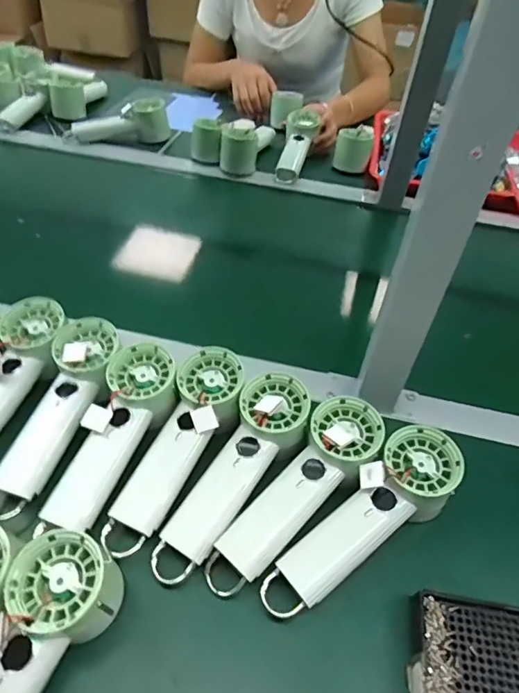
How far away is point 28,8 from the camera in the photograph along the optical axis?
2.19 m

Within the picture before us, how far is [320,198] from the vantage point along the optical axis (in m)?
0.85

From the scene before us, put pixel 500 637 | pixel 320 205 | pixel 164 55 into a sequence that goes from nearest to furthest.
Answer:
pixel 500 637, pixel 320 205, pixel 164 55

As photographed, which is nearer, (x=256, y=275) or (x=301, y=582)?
(x=301, y=582)

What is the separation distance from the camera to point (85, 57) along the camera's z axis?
2463mm

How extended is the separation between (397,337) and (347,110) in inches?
30.78

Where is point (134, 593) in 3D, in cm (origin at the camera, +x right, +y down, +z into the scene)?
(-9.8, 19.3, 38.0)

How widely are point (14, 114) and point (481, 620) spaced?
40.71 inches

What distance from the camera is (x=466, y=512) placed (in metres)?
0.43

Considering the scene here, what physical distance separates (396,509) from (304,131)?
2.362ft

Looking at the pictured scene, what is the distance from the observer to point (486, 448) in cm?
47.9

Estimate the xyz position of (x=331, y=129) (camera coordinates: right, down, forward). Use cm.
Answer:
(13.4, -40.3, 90.2)

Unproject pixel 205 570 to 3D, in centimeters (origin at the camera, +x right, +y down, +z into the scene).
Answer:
(-4.3, 17.8, 38.5)

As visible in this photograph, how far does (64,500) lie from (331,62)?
48.74 inches

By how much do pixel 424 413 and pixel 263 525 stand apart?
23.1cm

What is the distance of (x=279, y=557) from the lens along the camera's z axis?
0.38 m

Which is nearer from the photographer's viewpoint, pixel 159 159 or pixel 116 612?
pixel 116 612

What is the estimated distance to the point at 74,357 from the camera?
462mm

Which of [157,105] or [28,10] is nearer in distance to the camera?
[157,105]

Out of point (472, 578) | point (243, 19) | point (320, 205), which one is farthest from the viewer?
point (243, 19)

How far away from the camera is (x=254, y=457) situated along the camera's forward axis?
16.70 inches

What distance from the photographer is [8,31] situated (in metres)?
2.21

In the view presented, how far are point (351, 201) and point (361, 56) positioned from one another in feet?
1.64
